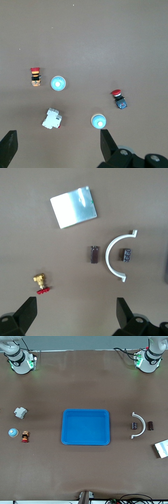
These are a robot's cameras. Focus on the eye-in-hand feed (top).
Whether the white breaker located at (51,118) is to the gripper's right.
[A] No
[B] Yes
A
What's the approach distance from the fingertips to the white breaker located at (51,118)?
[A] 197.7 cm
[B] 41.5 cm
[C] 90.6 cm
B
